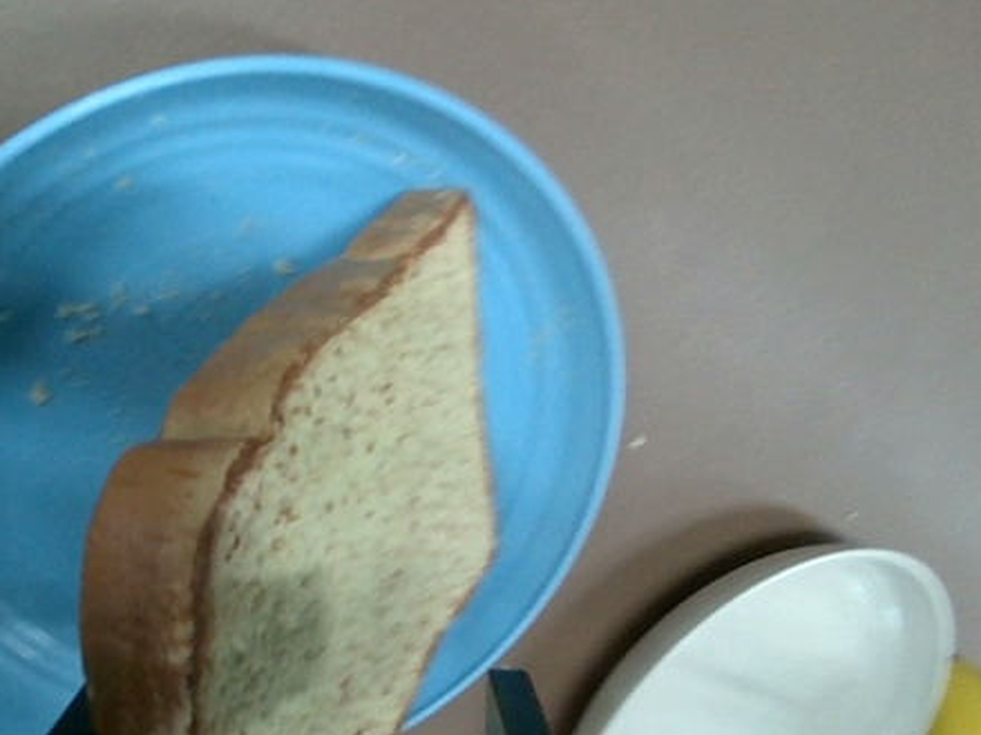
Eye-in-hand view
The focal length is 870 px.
left-right and up-down from the gripper's centerline to the slice at (316, 575):
0.00 metres right / 0.03 metres up
the slice at (316, 575) depth (from camera):
0.16 metres
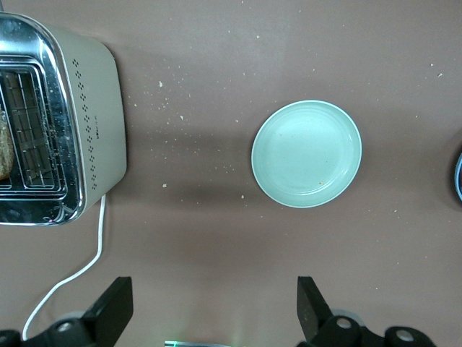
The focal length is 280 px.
left-right and up-down from the gripper's centerline to the empty pale green plate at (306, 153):
0.15 metres right / 0.07 metres up
the toaster depth (from camera):
0.33 metres
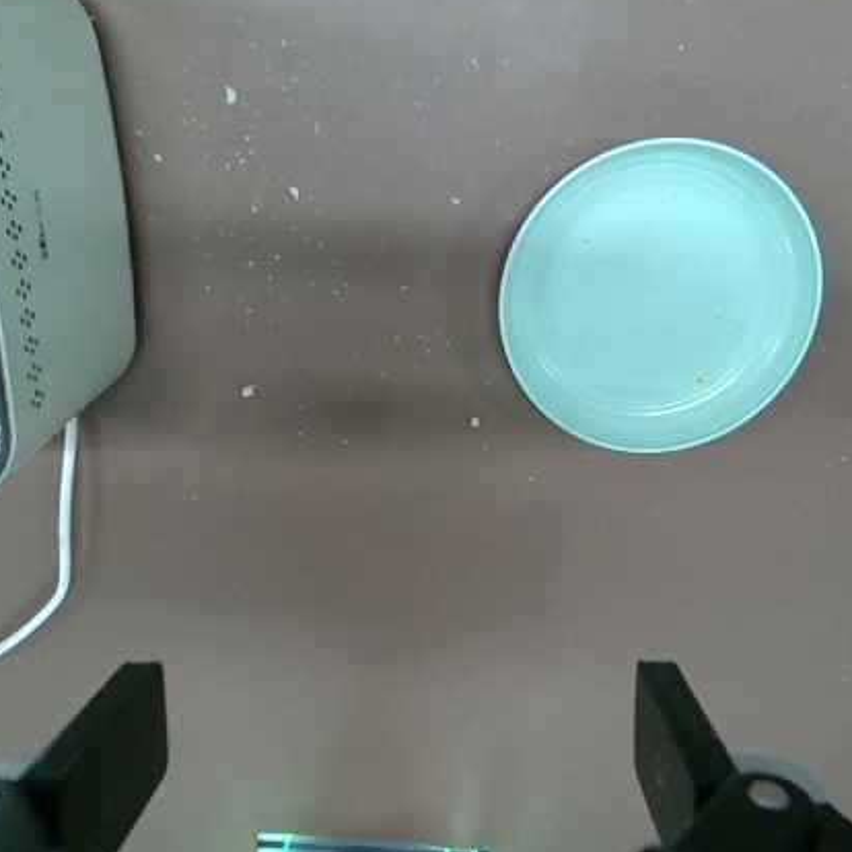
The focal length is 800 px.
left-right and up-down from the gripper's centerline to the toaster at (15, 264):
0.18 metres left / 0.10 metres up
the toaster at (15, 264) depth (from camera):
0.35 metres
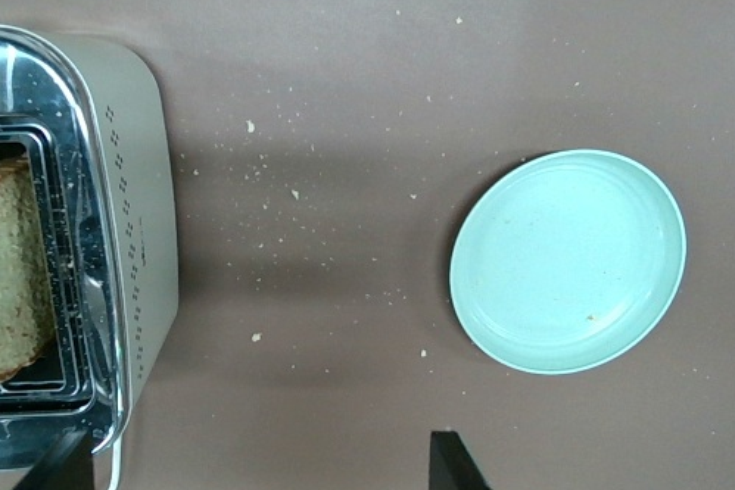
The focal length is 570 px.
left-right and up-down from the gripper's centerline to the green plate at (567, 261):
0.24 metres right / 0.01 metres up
the green plate at (567, 261) depth (from camera):
0.49 metres
